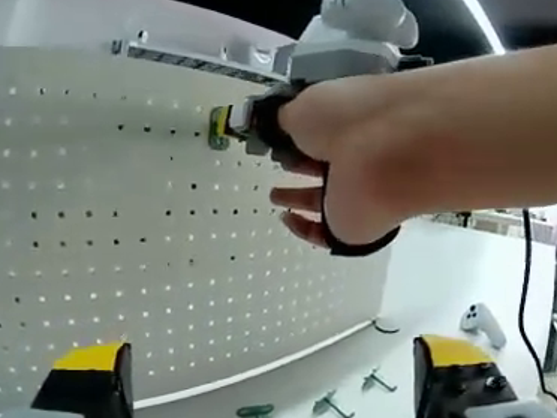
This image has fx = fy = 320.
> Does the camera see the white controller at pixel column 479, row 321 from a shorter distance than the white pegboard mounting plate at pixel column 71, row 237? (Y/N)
N.
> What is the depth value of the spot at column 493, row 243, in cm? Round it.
136cm.
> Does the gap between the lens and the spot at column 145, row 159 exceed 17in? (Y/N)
N.
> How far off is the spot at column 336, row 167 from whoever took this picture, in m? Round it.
0.14m.
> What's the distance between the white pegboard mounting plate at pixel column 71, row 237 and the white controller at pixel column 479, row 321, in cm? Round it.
66cm.
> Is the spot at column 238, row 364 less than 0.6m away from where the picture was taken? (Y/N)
Y.
